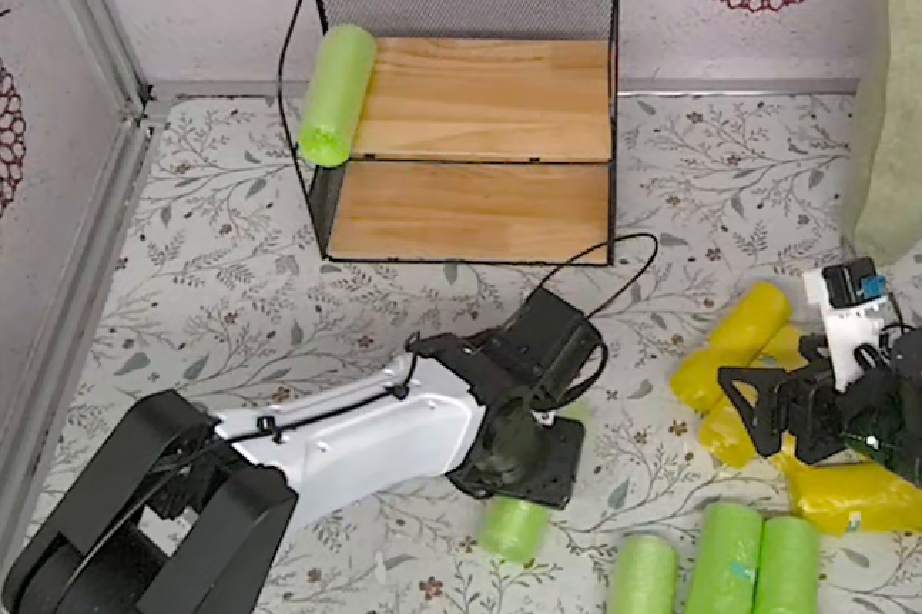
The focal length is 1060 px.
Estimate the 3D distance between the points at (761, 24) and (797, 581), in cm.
63.8
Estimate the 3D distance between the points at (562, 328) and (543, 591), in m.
0.27
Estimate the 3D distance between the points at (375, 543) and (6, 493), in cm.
35.3
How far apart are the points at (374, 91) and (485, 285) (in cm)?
22.1
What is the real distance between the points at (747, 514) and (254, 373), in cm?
47.4
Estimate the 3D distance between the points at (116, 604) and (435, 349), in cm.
25.0
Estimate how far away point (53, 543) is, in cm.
48.2
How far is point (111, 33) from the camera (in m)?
1.19
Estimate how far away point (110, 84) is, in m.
1.23
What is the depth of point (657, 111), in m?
1.22
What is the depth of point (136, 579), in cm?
45.7
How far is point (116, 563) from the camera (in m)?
0.48
